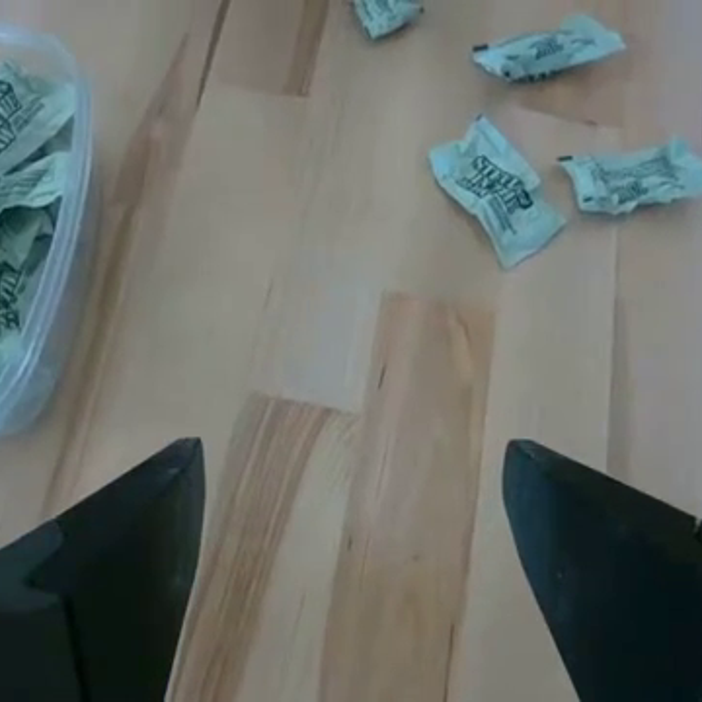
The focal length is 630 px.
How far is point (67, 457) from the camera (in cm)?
21.6
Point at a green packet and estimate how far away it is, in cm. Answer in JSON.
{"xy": [482, 172], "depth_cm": 24.8}
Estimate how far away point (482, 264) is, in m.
0.239
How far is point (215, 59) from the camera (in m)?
0.267
